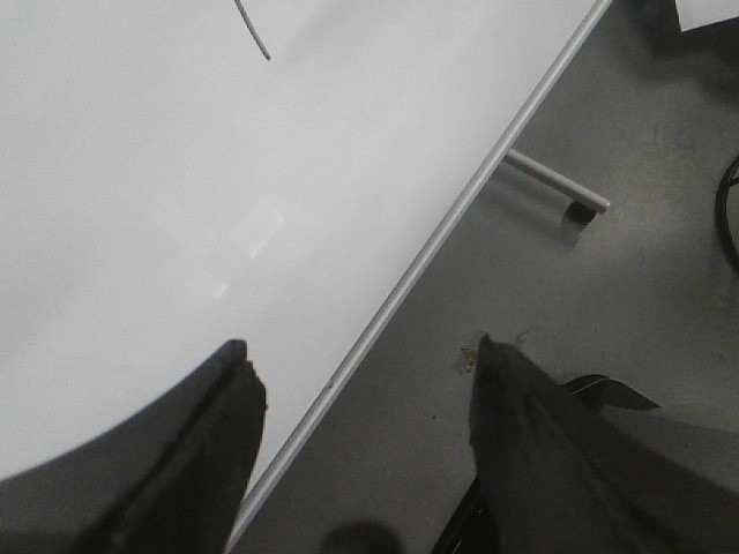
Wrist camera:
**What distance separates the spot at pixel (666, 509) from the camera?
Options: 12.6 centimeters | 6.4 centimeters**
6.4 centimeters

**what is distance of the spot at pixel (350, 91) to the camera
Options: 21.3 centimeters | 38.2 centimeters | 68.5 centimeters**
38.2 centimeters

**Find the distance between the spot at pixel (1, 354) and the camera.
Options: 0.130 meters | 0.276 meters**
0.276 meters

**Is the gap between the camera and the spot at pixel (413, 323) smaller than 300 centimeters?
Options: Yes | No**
Yes

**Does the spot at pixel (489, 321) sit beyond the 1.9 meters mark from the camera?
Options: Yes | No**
No

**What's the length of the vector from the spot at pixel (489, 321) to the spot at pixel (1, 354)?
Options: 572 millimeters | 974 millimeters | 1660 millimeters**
974 millimeters

